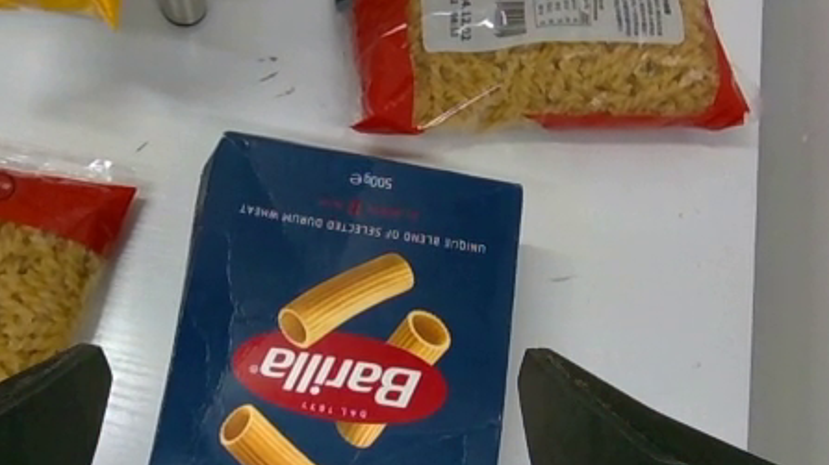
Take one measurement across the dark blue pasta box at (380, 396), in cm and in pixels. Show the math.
Actual size ~ 13.7 cm
Edge pixels: (169, 372), (501, 411)
Size in pixels = sqrt((501 - 169)**2 + (411 - 372)**2) = 334 px
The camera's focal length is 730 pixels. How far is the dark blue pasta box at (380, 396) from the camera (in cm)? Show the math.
Depth = focal length * actual size / size in pixels = 730 * 13.7 / 334 = 29.9 cm
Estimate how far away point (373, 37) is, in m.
0.388
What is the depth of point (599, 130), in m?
0.425
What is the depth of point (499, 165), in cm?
41.3
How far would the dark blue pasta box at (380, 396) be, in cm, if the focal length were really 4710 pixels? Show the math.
Depth = focal length * actual size / size in pixels = 4710 * 13.7 / 334 = 193.2 cm
